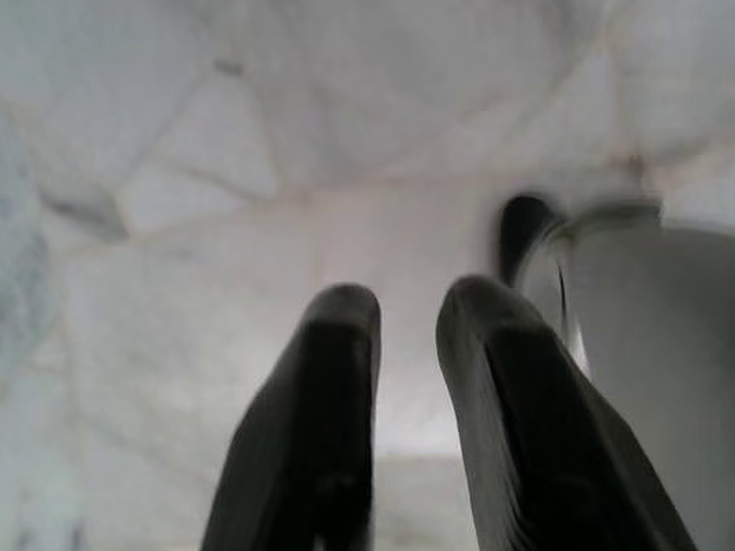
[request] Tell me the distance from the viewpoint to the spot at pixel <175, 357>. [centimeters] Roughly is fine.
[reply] 69cm
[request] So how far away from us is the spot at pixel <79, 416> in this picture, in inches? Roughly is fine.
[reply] 28in
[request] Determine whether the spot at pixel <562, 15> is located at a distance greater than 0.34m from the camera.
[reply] yes
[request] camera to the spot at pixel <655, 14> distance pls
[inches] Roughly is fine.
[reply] 23in
